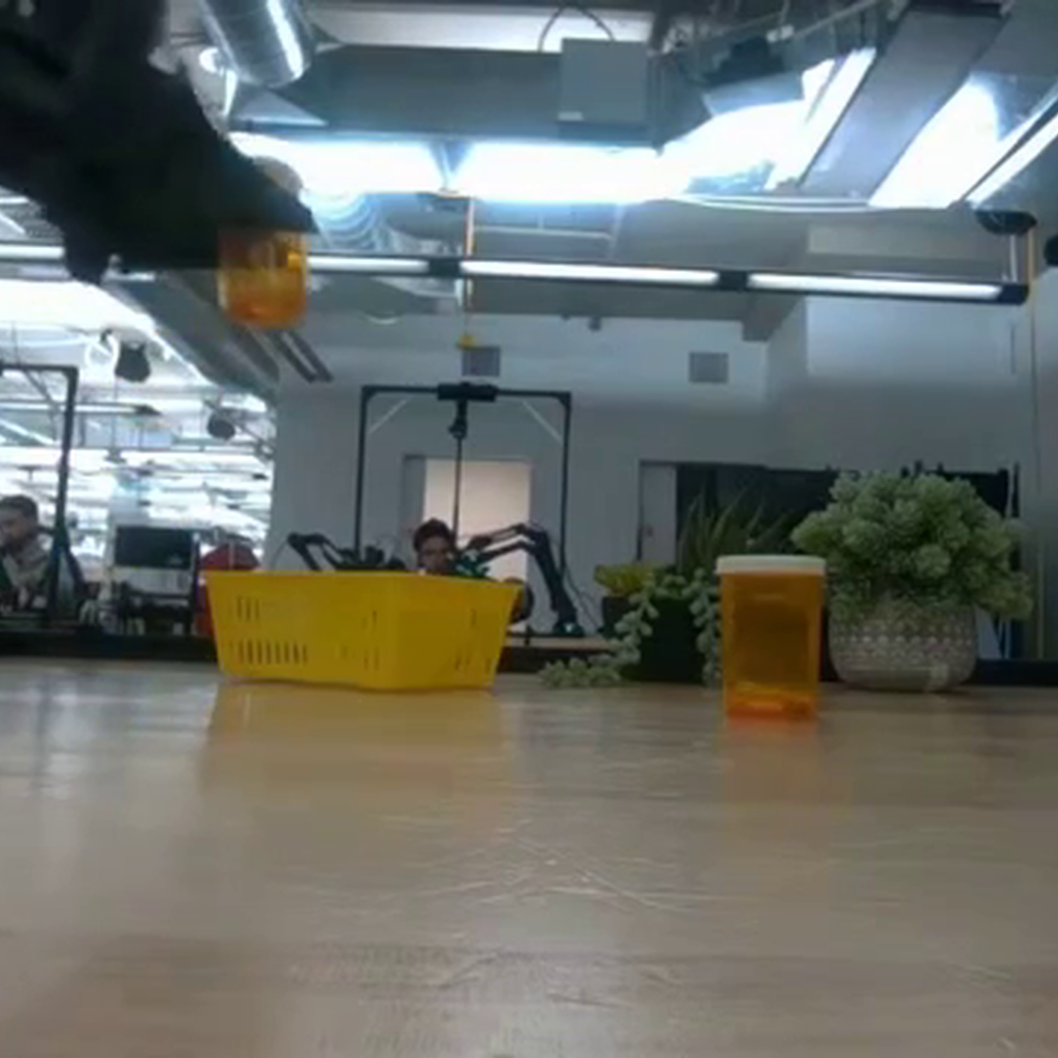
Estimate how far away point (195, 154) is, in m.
0.402
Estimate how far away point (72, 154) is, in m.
0.354
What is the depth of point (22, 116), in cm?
37.9
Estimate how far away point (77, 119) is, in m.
0.331
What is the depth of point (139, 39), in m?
0.338
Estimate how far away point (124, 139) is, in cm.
33.7
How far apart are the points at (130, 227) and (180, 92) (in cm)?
8.3
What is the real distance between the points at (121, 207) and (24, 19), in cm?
8.4
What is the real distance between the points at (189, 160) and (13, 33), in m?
0.080
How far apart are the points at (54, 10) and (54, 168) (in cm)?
6.6
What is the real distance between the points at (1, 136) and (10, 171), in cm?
1.5
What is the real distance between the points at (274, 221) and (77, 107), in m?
0.102
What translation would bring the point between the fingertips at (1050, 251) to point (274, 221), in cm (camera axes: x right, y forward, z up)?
-35.7, -3.0, 0.4
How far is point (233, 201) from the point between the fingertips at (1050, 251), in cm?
37.3
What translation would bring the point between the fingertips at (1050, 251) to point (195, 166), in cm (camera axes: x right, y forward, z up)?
-38.5, -5.0, 2.1
